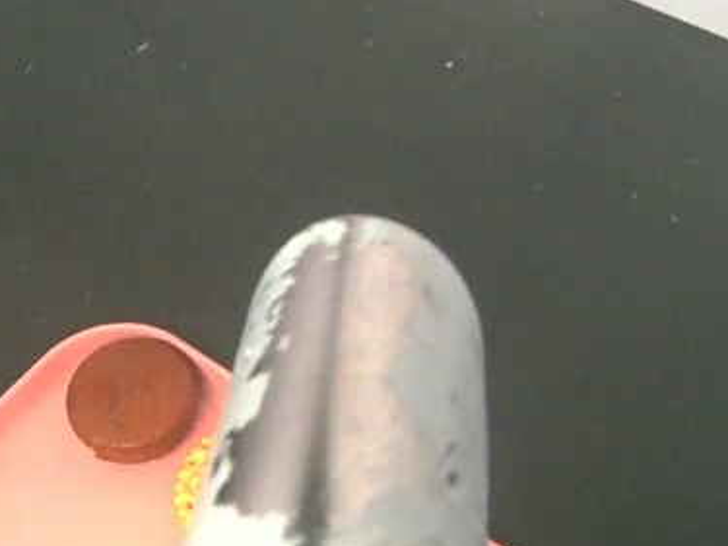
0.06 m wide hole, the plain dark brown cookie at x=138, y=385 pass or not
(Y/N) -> Y.
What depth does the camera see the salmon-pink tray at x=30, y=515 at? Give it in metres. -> 0.279 m.
